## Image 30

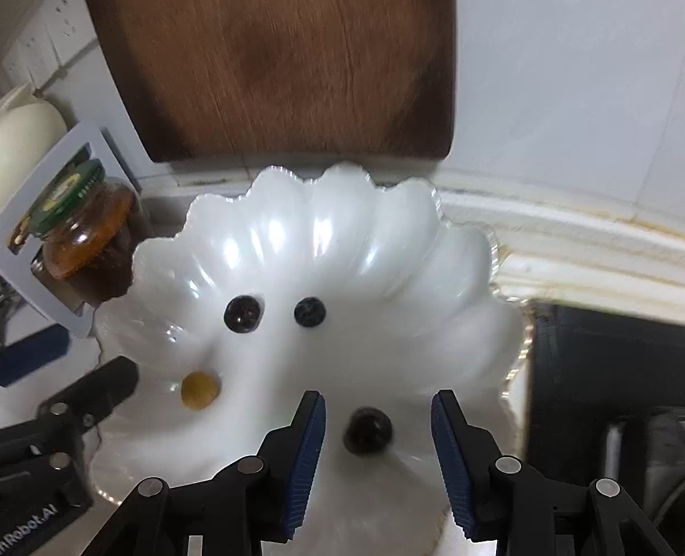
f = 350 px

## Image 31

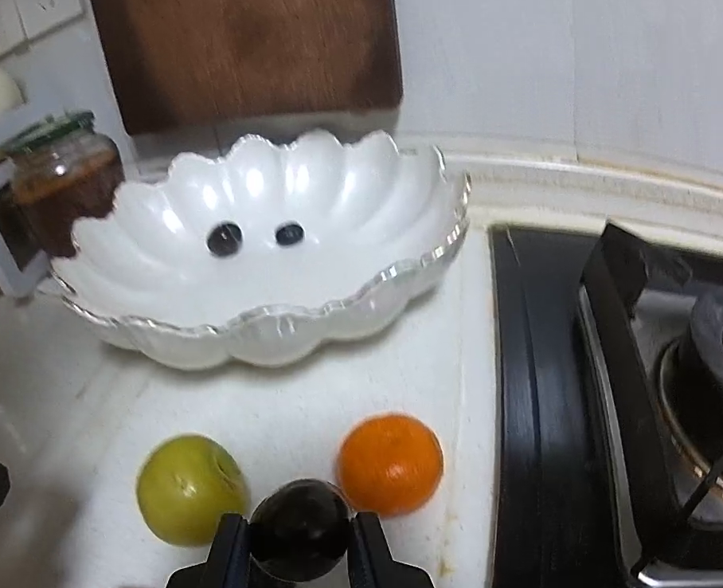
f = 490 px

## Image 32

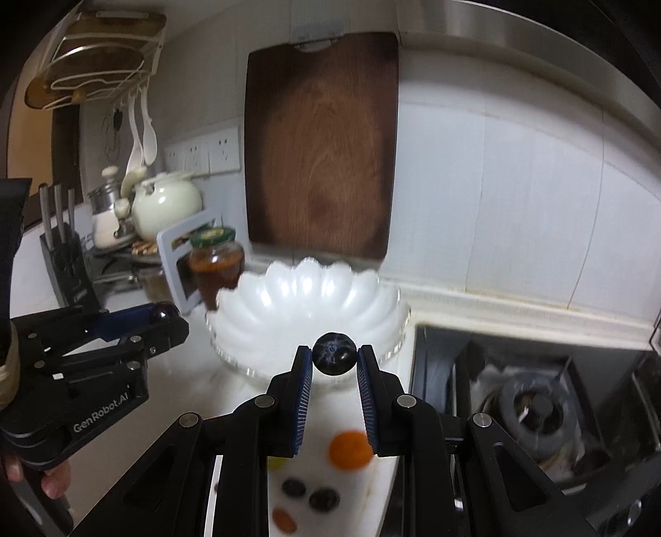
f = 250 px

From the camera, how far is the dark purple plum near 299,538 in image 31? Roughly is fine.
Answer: 106 mm
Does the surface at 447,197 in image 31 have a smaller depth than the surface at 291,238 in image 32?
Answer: yes
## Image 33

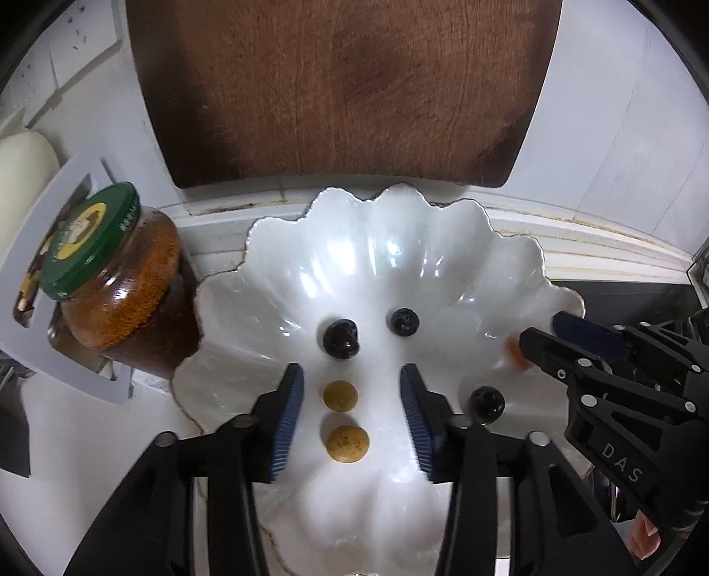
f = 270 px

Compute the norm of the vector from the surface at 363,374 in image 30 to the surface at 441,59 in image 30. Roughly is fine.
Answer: 193 mm
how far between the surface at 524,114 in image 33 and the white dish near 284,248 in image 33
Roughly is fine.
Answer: 203 mm
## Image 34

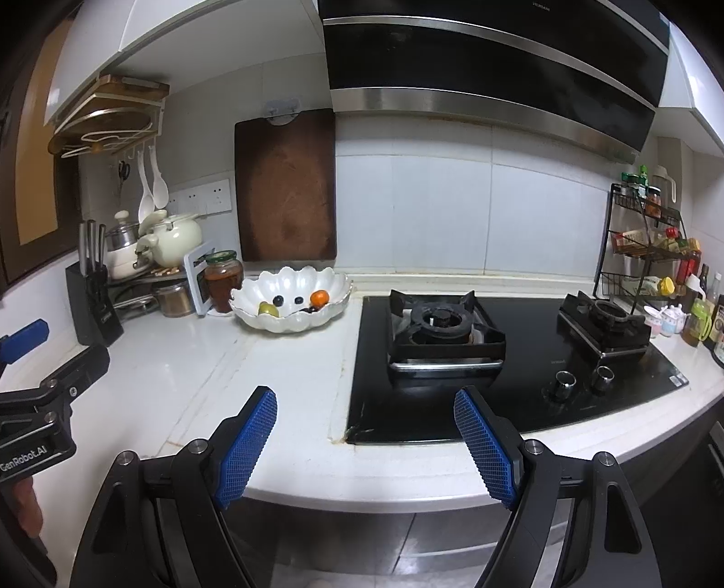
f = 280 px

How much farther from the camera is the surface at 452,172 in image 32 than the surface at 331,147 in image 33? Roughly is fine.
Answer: 179 mm
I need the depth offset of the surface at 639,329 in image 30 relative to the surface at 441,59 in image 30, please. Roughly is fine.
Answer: 40 mm
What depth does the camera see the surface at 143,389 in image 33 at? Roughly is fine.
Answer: 187 mm
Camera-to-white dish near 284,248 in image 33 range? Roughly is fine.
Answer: 196 mm
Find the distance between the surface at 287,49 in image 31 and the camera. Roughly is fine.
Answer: 370 mm
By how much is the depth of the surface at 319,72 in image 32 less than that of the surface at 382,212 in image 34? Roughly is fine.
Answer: 394 mm
